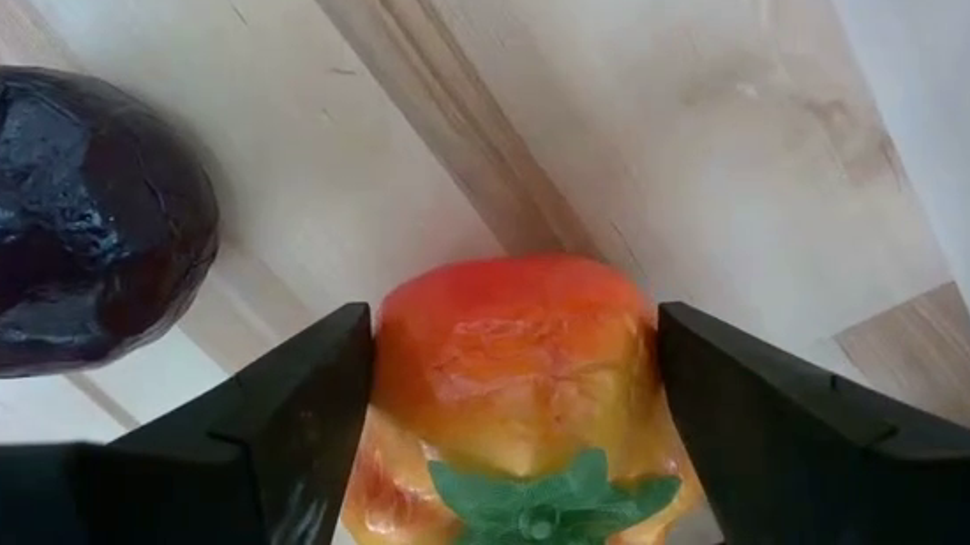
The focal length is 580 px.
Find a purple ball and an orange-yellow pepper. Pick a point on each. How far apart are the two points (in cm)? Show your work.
Purple ball: pixel (48, 219), depth ≈ 9.6 cm
Orange-yellow pepper: pixel (517, 378), depth ≈ 9.5 cm
Difference in the image plane ≈ 8.3 cm
Depth difference = 9.6 − 9.5 = 0.1 cm
Straight-line distance = √(difference in the image plane² + depth difference²) = √(8.3² + 0.1²) = 8.3 cm
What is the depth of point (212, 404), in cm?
6.6
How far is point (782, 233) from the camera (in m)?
0.136
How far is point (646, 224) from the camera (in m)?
0.138
